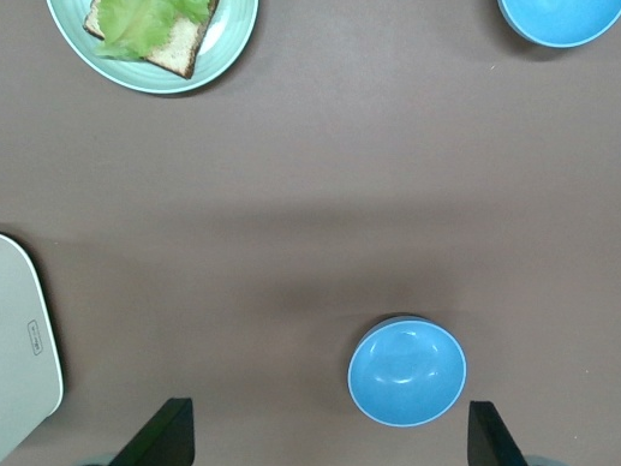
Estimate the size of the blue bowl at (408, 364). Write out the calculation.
True span: about 12.9 cm
Edge pixels: (382, 423), (432, 323)
Span in pixels = sqrt((432 - 382)^2 + (423 - 323)^2) = 112 px
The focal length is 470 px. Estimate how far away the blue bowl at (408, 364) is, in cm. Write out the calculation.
Distance from the camera = focal length * true span / span in pixels = 470 * 12.9 / 112 = 54.1 cm
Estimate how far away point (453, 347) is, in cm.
52.5
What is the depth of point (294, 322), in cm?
55.6
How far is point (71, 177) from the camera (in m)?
0.50
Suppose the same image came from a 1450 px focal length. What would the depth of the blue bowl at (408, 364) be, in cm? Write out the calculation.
Distance from the camera = focal length * true span / span in pixels = 1450 * 12.9 / 112 = 167.0 cm
